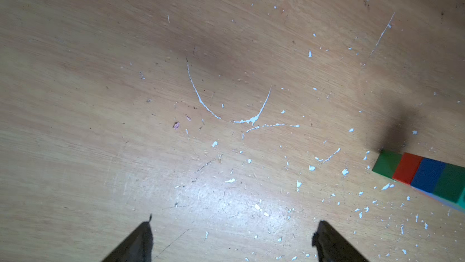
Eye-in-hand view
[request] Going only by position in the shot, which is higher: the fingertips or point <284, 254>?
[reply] the fingertips
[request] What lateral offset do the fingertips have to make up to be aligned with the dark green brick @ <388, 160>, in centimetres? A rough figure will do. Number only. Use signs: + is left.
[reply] -21
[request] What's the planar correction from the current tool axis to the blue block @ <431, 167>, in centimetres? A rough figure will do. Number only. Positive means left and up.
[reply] -21, -4
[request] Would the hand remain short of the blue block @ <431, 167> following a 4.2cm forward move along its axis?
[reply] yes
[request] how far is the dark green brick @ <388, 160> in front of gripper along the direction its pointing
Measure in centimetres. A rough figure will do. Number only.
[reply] 13
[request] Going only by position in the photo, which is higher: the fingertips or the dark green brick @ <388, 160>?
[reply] the dark green brick @ <388, 160>
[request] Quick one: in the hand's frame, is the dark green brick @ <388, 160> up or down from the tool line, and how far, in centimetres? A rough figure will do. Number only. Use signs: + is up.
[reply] -6
